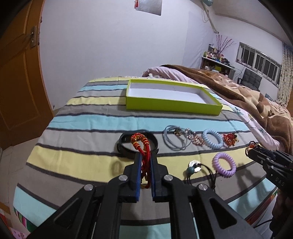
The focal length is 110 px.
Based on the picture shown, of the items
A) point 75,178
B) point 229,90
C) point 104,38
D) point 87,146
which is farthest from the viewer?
point 104,38

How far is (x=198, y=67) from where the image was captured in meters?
2.016

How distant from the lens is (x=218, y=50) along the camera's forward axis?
5.703 ft

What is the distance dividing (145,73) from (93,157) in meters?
0.772

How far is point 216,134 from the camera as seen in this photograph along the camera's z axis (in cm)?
21.7

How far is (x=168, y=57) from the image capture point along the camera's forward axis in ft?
4.818

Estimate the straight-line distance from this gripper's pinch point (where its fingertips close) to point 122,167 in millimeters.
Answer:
46

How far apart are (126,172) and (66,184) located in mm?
109

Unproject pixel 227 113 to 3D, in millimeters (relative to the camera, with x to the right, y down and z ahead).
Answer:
(273, -40, 297)

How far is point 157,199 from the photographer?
6.2 cm

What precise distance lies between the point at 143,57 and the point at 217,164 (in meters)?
1.475

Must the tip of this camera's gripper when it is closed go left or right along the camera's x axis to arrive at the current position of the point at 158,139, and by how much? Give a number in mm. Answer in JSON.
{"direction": "right", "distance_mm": 26}

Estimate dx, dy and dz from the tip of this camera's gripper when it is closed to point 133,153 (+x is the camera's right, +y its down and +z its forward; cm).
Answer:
(-1.6, 0.4, 2.8)

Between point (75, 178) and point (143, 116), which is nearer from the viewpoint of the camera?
point (75, 178)

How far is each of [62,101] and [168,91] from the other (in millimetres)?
1216

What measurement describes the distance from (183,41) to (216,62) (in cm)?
90.9

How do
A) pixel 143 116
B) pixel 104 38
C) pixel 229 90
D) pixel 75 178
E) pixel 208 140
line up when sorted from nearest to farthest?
pixel 75 178, pixel 208 140, pixel 143 116, pixel 229 90, pixel 104 38

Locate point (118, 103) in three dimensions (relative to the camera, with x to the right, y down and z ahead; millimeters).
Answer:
(-69, -60, 287)

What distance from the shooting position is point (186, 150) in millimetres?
185

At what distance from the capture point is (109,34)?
2.835ft

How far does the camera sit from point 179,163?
0.540 ft

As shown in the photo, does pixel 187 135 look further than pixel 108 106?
No

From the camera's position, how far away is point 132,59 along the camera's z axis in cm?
121.7

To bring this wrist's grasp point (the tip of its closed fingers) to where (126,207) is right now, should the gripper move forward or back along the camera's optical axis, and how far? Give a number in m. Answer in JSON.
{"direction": "back", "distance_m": 0.023}

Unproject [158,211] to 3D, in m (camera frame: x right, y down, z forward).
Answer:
(0.017, 0.101, 0.106)

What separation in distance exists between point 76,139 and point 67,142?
2.0cm

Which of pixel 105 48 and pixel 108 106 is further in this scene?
pixel 105 48
